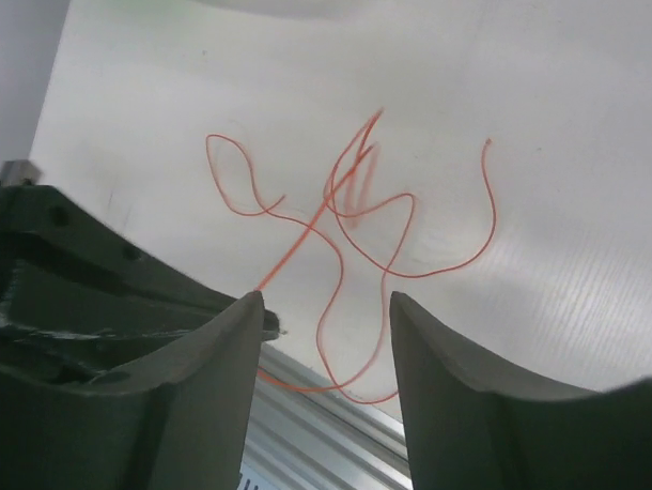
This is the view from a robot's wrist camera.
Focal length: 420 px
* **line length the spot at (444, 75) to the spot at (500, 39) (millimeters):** 52
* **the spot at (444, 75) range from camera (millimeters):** 368
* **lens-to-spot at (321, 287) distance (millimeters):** 410
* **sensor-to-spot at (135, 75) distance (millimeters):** 549
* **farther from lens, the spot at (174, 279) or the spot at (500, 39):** spot at (500, 39)
